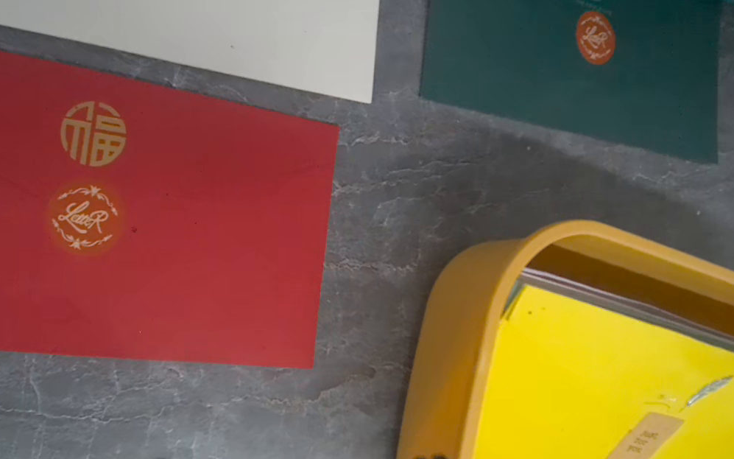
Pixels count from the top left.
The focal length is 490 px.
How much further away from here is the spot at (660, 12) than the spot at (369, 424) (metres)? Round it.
approx. 0.08 m

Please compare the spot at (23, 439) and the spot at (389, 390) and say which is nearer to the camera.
the spot at (23, 439)

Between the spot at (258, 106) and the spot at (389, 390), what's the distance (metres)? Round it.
approx. 0.14 m

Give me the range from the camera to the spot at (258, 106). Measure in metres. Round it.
approx. 0.22 m

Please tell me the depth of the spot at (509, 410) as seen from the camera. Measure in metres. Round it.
approx. 0.24 m

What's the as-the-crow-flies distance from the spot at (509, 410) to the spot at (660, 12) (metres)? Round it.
approx. 0.25 m

